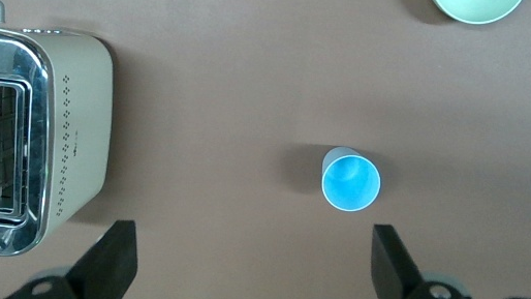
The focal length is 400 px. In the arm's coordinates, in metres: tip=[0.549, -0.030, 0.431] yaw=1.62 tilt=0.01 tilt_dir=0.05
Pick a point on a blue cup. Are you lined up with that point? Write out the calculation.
Blue cup: at (351, 178)
Where the gripper would land: (273, 108)
Gap right in the picture ~ 0.113 m
Gap up in the picture ~ -0.104 m
Picture right, in the arm's axes = (cos(yaw), sin(yaw)) = (cos(1.62), sin(1.62)) = (-0.049, 0.999)
Picture up, in the arm's axes = (-sin(yaw), cos(yaw)) = (-0.999, -0.049)
Move = gap right * picture right + gap up * picture up = 0.113 * (-0.049, 0.999) + (-0.104) * (-0.999, -0.049) = (0.098, 0.118) m
Target = tip + move = (0.549, -0.030) + (0.098, 0.118) = (0.647, 0.088) m
Distance to move = sqrt(0.098**2 + 0.118**2) = 0.153 m
Lined up (within 0.02 m)? 0.153 >= 0.02, so no
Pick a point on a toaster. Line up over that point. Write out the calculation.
Toaster: at (30, 90)
Where the gripper would land: (273, 108)
Gap right in the picture ~ -0.249 m
Gap up in the picture ~ 0.048 m
Picture right, in the arm's axes = (cos(yaw), sin(yaw)) = (cos(1.62), sin(1.62)) = (-0.049, 0.999)
Picture up, in the arm's axes = (-sin(yaw), cos(yaw)) = (-0.999, -0.049)
Move = gap right * picture right + gap up * picture up = -0.249 * (-0.049, 0.999) + 0.048 * (-0.999, -0.049) = (-0.036, -0.251) m
Target = tip + move = (0.549, -0.030) + (-0.036, -0.251) = (0.513, -0.281) m
Distance to move = sqrt((-0.036)**2 + (-0.251)**2) = 0.254 m
Lined up before moving (within 0.02 m)? 0.254 >= 0.02, so no
